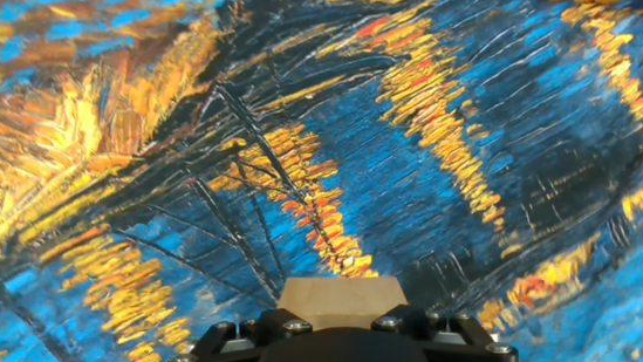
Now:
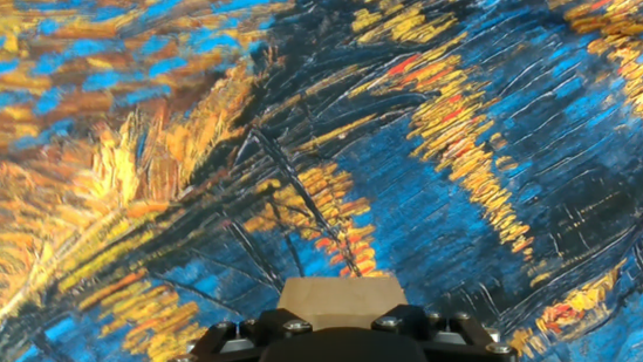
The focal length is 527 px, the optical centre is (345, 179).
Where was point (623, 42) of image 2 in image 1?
[598, 12]
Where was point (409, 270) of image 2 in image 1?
[377, 236]
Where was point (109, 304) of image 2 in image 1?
[70, 257]
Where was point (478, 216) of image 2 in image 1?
[448, 184]
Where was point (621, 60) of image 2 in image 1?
[595, 30]
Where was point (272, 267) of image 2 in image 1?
[237, 227]
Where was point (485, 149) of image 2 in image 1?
[456, 116]
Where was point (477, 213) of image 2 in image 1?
[447, 181]
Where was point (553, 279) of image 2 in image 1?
[524, 251]
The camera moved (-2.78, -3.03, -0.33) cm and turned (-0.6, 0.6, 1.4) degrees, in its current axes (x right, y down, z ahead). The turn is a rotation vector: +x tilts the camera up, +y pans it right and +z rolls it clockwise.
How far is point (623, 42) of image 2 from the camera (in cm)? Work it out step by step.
In image 1: (598, 12)
Lens distortion: small
With the camera's turn undone = (598, 12) rotated by (0.6, -0.6, -1.4) degrees = (588, 1)
Shift in y = 1 - 42 = -41 px
Pixels from centre = 1 - 179 = -178 px
Depth = (focal length * move down - pixels from centre * move ahead) / shift = (527 * (-3.03) - (-178) * (-0.33)) / (-41) = (-1596.81 - 58.74) / (-41) = -1655.55 / (-41) = 40.4 cm
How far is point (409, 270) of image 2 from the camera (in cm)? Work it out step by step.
In image 1: (377, 236)
Lens distortion: small
With the camera's turn undone = (377, 236) rotated by (0.6, -0.6, -1.4) degrees = (373, 230)
Shift in y = 230 - 270 = -40 px
Pixels from centre = 230 - 179 = 51 px
Depth = (focal length * move down - pixels from centre * move ahead) / shift = (527 * (-3.03) - 51 * (-0.33)) / (-40) = (-1596.81 - (-16.83)) / (-40) = -1579.98 / (-40) = 39.5 cm
